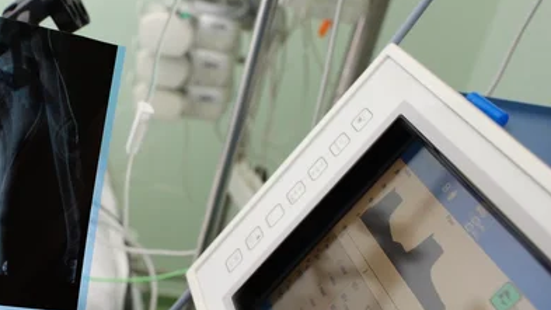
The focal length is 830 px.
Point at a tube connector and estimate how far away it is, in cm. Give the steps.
Pixel: (139, 128)
Opposite edges: (129, 155), (147, 103)
Span in the image = sqrt((147 - 129)^2 + (155 - 103)^2) = 55 px
Real span: about 5.9 cm
Depth = focal length * real span / span in the image = 830 * 5.9 / 55 = 89.0 cm
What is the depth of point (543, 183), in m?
0.512
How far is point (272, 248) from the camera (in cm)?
70.2
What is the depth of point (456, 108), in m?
0.582
